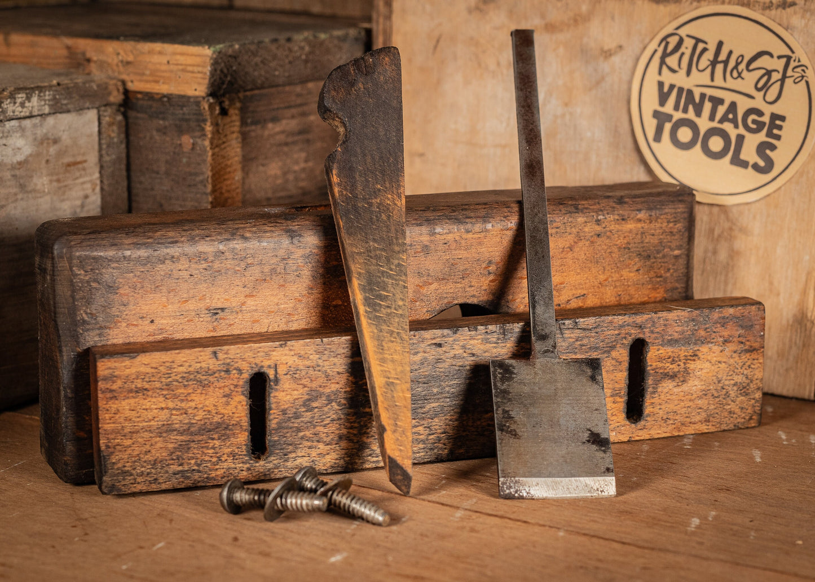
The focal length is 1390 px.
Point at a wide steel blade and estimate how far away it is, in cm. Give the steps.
Position in the image: (545, 382)
Endpoints: (519, 30), (558, 496)
Size in the image = sqrt((558 - 519)**2 + (496 - 30)**2) = 468 px
Actual size ~ 16.6 cm
Distance from the camera = focal length * actual size / size in the image = 1390 * 16.6 / 468 = 49.3 cm
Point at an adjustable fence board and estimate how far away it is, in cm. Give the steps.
Position in the image: (448, 386)
Endpoints: (96, 424), (761, 351)
Size in the image = sqrt((761 - 96)**2 + (424 - 351)**2) = 669 px
Actual size ~ 24.1 cm
Distance from the camera = focal length * actual size / size in the image = 1390 * 24.1 / 669 = 50.1 cm
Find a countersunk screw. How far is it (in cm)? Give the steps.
Position in the image: (270, 499)
Endpoints: (221, 496), (329, 502)
Size in the image = sqrt((329 - 221)**2 + (502 - 496)**2) = 108 px
Actual size ~ 3.6 cm
Distance from the camera = focal length * actual size / size in the image = 1390 * 3.6 / 108 = 46.3 cm
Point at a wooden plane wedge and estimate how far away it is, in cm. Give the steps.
Position in the image: (373, 236)
Endpoints: (360, 60), (399, 490)
Size in the image = sqrt((399 - 360)**2 + (490 - 60)**2) = 432 px
Actual size ~ 15.2 cm
Distance from the camera = focal length * actual size / size in the image = 1390 * 15.2 / 432 = 48.9 cm
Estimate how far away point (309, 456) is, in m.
0.501
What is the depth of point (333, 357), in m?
0.495
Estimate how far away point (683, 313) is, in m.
0.531
